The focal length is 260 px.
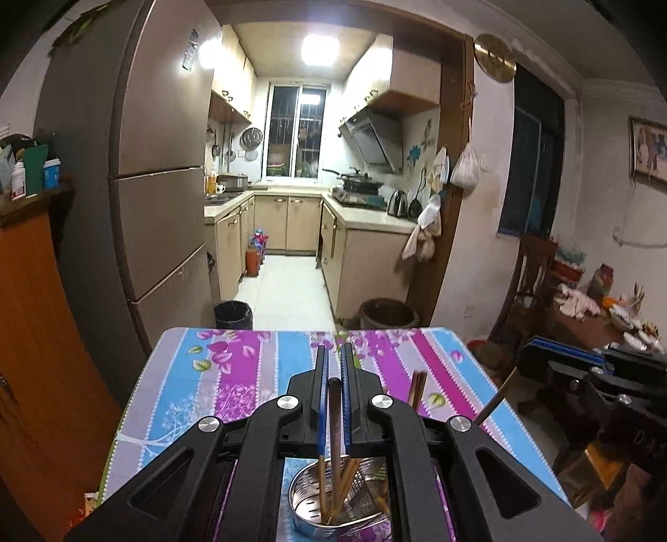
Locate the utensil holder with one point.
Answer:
[334, 500]

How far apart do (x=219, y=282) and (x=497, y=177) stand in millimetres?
1919

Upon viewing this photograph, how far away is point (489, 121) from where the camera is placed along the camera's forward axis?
3.474ft

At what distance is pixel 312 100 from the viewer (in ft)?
9.116

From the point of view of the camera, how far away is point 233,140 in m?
2.734

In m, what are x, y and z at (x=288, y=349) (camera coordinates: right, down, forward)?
(-0.098, 0.146, 0.556)

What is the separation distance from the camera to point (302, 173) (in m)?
3.247

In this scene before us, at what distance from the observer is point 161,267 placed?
28.07 inches

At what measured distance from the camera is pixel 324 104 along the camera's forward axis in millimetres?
2828

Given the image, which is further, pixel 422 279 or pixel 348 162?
pixel 348 162

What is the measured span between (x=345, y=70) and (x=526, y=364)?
10.548 feet

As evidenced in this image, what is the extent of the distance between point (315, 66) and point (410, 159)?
168.2cm

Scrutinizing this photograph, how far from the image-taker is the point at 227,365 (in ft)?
1.589

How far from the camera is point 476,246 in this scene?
1409 mm

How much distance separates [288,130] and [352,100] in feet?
3.928

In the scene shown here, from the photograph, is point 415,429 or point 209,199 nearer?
point 415,429

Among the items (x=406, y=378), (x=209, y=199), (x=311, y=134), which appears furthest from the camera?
(x=311, y=134)

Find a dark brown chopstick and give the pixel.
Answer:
(334, 417)

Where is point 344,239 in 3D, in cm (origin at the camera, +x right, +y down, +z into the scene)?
(7.8, -28.2, 160.3)
